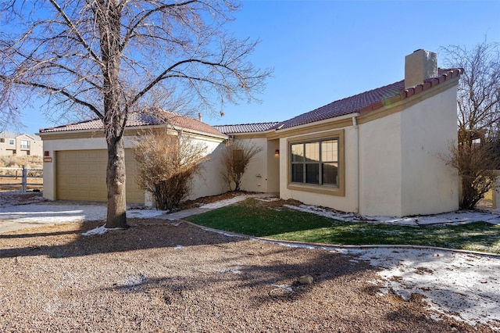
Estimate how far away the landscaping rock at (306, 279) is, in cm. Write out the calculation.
Endpoints: (297, 280), (313, 279)
Physical span ≈ 22.5 cm
Span in pixels = √((313 - 297)² + (280 - 279)²) = 16 px
Focal length ≈ 290 px
Depth = focal length · physical span / span in pixels = 290 · 22.5 / 16 = 407.8 cm
